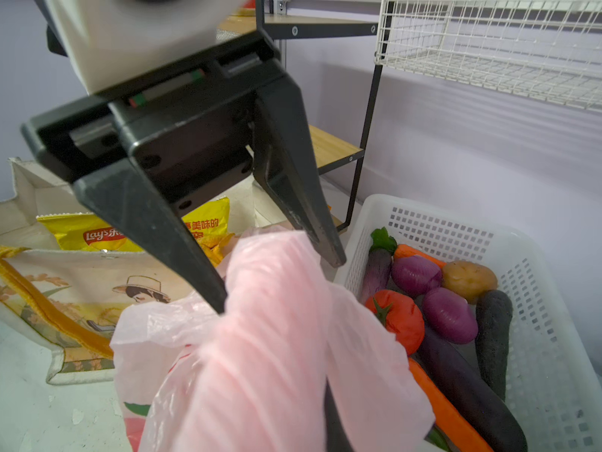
Query: Camera distance of the point at [553, 311] (m)?
Result: approx. 0.308 m
Query: Not the pixel distance, the real one: how far is the point at [553, 311] from the point at [275, 152] (m)?
Result: approx. 0.391 m
Query: Which is closest to the camera between the point at [52, 169] and the point at [549, 159]?
Result: the point at [52, 169]
Query: Is the point at [233, 171] nearer than 0.07 m to the camera or not?
Result: no
